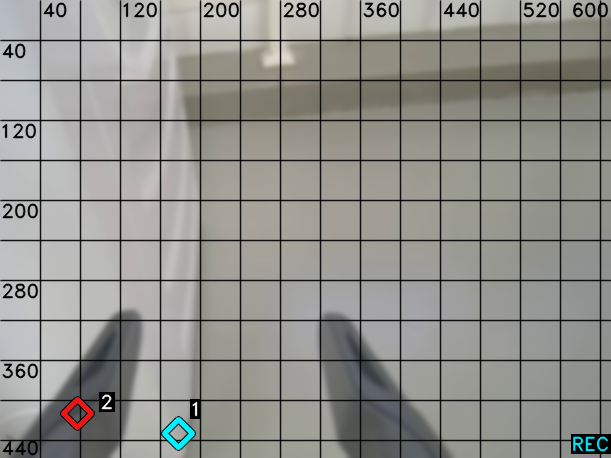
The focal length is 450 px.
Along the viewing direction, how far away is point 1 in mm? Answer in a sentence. Point 1 has a depth from the camera of 375mm.
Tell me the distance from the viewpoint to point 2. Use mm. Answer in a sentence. From where the picture was taken, point 2 is about 67mm away.
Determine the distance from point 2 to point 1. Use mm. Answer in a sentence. The Euclidean distance from point 2 to point 1 measures 350mm.
